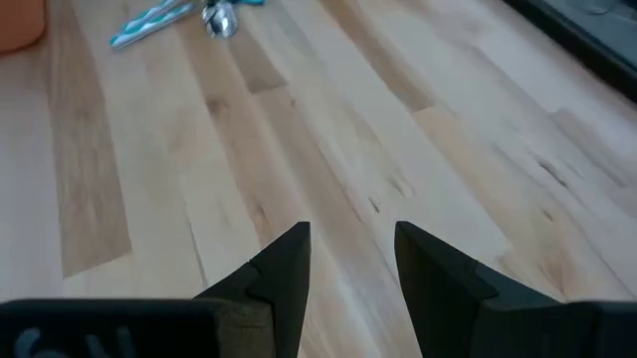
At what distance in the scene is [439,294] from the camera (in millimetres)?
73

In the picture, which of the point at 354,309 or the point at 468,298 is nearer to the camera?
the point at 468,298

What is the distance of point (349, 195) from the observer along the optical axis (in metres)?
0.27

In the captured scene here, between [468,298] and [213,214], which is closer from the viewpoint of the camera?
[468,298]

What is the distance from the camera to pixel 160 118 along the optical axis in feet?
0.98

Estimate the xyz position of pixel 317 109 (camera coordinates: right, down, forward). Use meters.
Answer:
(-0.006, -0.068, 0.312)

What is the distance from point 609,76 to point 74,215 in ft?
1.73

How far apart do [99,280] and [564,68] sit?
488mm

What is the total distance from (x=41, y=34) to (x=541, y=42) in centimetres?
57.2

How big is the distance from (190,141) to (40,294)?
0.496 feet

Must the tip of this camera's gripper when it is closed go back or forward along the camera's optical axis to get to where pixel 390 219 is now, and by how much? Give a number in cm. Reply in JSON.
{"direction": "forward", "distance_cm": 14.5}

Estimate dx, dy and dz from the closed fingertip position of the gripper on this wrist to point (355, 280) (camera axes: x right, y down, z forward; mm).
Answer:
(13, 53, 119)

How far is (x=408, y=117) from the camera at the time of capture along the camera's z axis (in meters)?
0.31

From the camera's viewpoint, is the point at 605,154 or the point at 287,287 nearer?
the point at 287,287

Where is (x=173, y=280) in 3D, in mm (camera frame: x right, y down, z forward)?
(-104, 70, 223)

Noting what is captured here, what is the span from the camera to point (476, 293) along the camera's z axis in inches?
2.39

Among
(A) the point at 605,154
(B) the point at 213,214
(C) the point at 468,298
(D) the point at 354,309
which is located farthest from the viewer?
(A) the point at 605,154

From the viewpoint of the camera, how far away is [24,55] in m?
0.34

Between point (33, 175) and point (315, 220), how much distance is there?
0.771 ft

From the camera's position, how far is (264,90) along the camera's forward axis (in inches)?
12.70

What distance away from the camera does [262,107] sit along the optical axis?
311 mm

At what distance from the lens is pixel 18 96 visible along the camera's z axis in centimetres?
30.6

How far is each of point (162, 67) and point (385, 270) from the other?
29.9 cm

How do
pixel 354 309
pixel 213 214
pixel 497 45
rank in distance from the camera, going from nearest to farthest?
pixel 354 309
pixel 213 214
pixel 497 45

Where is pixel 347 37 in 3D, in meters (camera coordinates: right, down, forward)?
(0.029, -0.166, 0.373)

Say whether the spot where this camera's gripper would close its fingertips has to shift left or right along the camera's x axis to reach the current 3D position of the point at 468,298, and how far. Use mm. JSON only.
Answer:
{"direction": "right", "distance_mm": 17}

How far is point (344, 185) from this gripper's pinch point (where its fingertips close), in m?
0.16
